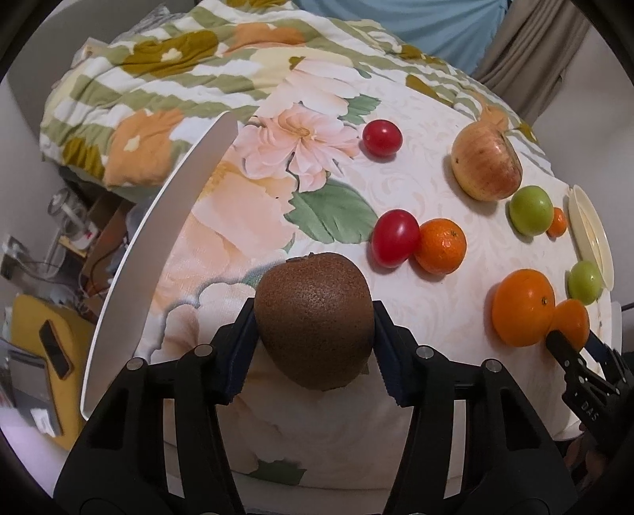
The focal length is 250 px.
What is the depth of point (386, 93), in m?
0.237
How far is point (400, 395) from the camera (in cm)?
6.2
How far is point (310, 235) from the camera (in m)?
0.148
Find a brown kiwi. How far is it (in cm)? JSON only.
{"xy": [313, 303], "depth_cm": 9.0}
